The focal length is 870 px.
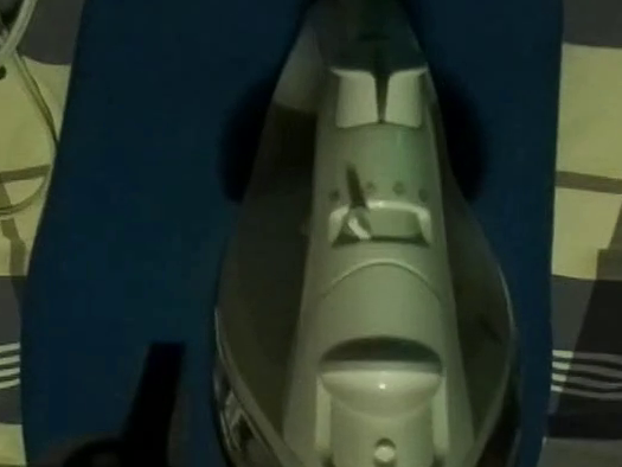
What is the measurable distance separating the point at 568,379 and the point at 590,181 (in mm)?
153

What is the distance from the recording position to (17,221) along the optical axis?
1.574 ft

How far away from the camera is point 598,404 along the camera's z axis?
55.7 centimetres

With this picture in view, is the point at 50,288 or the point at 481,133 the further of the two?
the point at 50,288

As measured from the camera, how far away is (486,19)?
37.9 centimetres

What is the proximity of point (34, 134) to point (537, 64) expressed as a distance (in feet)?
0.806

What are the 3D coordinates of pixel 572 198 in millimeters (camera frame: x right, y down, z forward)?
(132, -17, 450)

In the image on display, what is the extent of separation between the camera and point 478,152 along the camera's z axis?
1.393ft

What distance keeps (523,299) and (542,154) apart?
0.099 metres

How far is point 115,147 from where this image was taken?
0.433m

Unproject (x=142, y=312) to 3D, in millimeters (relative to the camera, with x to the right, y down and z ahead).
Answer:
(-101, 48, 516)

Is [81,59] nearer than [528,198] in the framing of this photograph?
Yes

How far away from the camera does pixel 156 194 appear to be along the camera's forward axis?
453 millimetres

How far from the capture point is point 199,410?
57.3 cm

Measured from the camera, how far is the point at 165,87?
0.406 metres

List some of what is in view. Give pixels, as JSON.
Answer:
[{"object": "iron", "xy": [380, 299]}]

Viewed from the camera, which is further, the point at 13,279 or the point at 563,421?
the point at 563,421

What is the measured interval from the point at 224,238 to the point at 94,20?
0.454 ft
